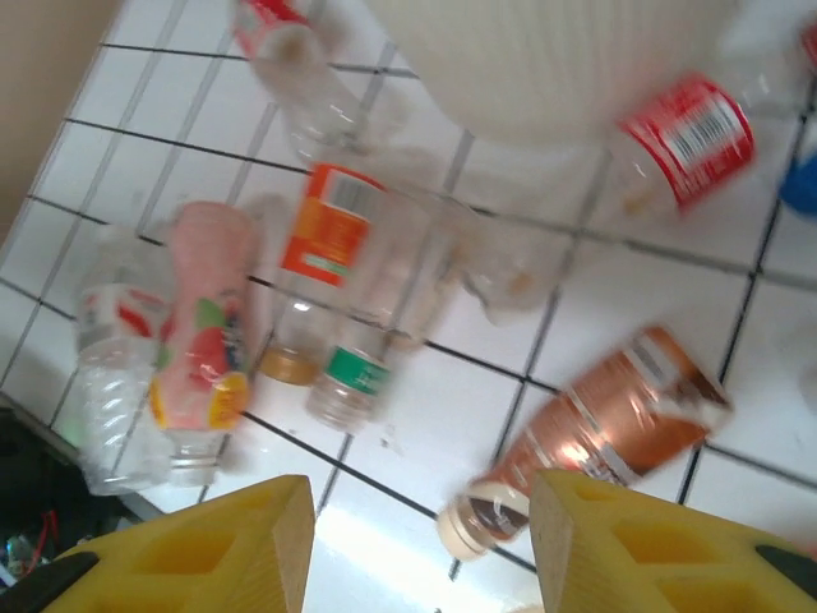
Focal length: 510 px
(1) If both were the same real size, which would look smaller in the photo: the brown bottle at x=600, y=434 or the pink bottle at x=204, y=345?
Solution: The pink bottle
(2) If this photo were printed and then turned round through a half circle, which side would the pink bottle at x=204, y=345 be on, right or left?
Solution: Right
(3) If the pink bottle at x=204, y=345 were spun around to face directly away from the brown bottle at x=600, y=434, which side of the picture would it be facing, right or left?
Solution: Left
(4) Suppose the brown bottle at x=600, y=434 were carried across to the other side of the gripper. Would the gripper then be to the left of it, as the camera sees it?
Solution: No
